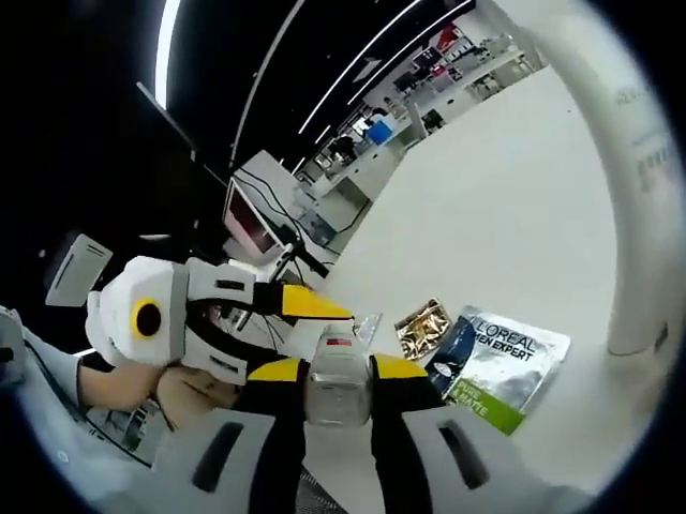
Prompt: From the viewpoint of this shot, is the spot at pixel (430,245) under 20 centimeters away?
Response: Nope

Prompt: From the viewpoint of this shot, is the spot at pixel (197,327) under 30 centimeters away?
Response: Yep

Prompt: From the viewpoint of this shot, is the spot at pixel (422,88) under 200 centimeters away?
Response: Nope

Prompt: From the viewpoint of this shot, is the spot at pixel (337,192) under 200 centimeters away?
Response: Nope

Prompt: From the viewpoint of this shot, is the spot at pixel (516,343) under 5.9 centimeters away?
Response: Nope

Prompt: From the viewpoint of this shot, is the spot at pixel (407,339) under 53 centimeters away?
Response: Yep

